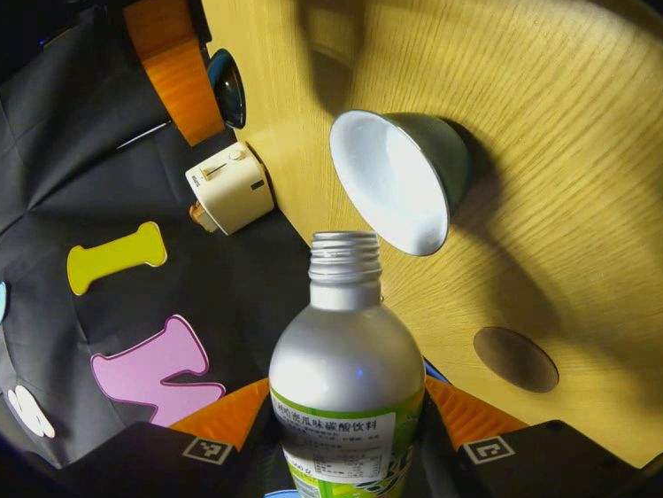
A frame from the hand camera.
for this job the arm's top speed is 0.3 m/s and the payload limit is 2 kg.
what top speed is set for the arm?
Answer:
the arm's top speed is set to 0.3 m/s.
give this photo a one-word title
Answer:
bottle
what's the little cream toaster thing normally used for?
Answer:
it's normally used for toasting slices of bread.
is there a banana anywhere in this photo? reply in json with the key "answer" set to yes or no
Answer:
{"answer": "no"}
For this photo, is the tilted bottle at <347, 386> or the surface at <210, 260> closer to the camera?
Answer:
The nearer one is the tilted bottle at <347, 386>.
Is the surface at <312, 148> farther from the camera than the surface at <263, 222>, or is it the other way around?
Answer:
The surface at <263, 222> is further.
